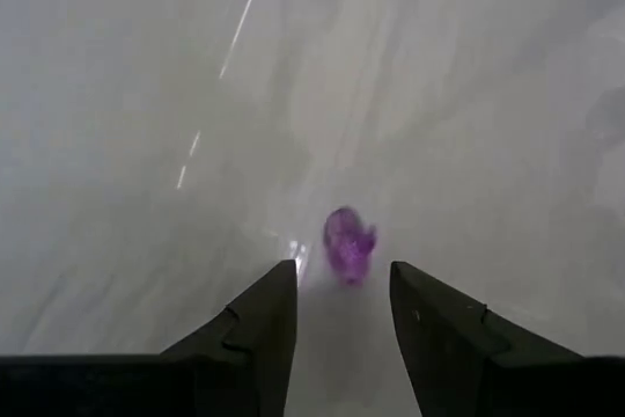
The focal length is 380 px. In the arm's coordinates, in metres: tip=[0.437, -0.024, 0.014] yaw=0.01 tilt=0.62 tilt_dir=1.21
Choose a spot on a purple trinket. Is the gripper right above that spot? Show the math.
Purple trinket: at (348, 244)
Where the gripper would land: (332, 280)
Error right in the image ≈ 0.006 m
Error up in the image ≈ 0.011 m
Image right, in the arm's axes = (cos(yaw), sin(yaw)) = (cos(0.01), sin(0.01)) = (1.000, 0.010)
Image up, in the arm's axes = (-sin(yaw), cos(yaw)) = (-0.010, 1.000)
Move = error right × image right + error up × image up = 0.006 × (1.000, 0.010) + 0.011 × (-0.010, 1.000) = (0.006, 0.011) m
Target = tip + move = (0.437, -0.024) + (0.006, 0.011) = (0.443, -0.013) m
Length of the move = √(0.006² + 0.011²) = 0.013 m
Lined up (within 0.02 m)? 0.013 < 0.02, so yes
